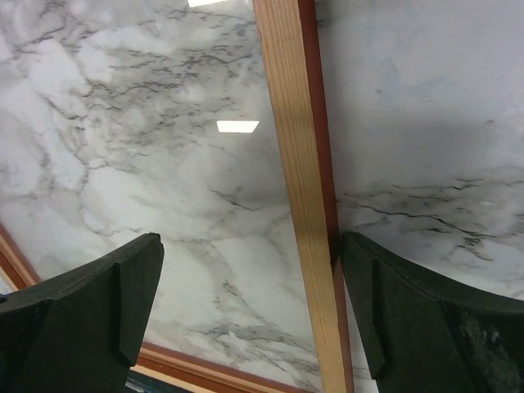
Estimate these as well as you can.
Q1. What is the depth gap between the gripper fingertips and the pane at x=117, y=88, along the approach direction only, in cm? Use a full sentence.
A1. The fingertips would come level with the pane at x=117, y=88 after a forward move of 6.4 centimetres.

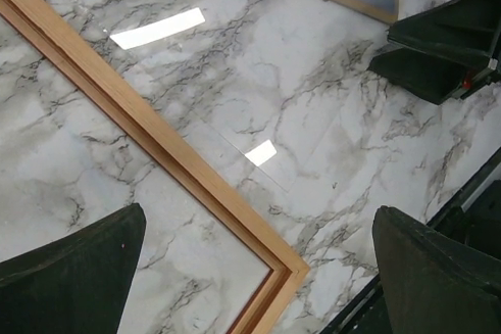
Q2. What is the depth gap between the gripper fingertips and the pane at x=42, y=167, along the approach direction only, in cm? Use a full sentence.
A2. The fingertips would come level with the pane at x=42, y=167 after a forward move of 7.9 centimetres.

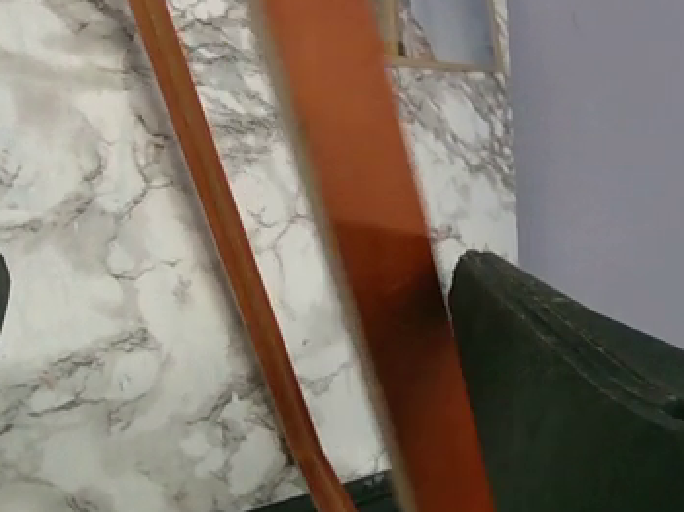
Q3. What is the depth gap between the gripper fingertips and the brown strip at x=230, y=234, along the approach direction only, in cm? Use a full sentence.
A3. The fingertips would come level with the brown strip at x=230, y=234 after a forward move of 19.1 centimetres.

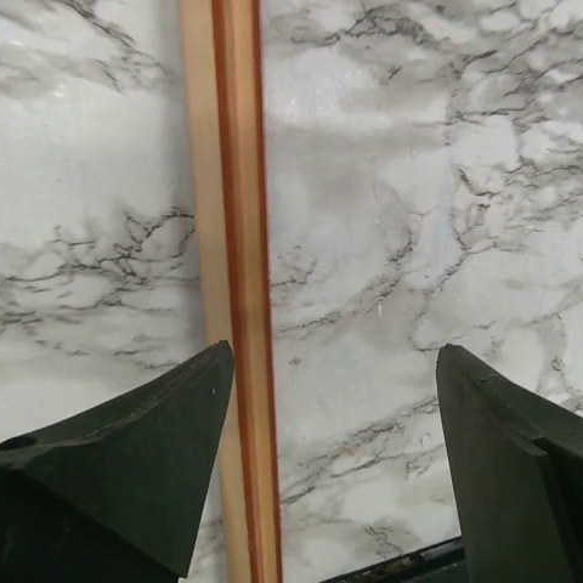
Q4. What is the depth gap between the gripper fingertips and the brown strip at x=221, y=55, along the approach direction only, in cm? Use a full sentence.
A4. The fingertips would come level with the brown strip at x=221, y=55 after a forward move of 10.4 centimetres.

